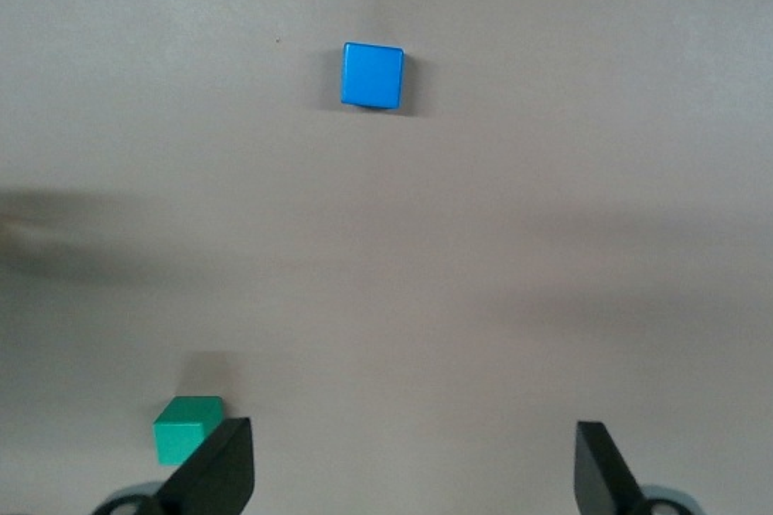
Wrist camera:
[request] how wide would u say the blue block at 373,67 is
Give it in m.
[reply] 0.049m, roughly.
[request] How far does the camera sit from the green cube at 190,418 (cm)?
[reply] Roughly 54.2cm from the viewpoint.
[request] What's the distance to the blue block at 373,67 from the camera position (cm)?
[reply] It's about 45.6cm away.
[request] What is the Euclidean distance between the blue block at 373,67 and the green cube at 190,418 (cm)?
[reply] Around 38.7cm, point to point.
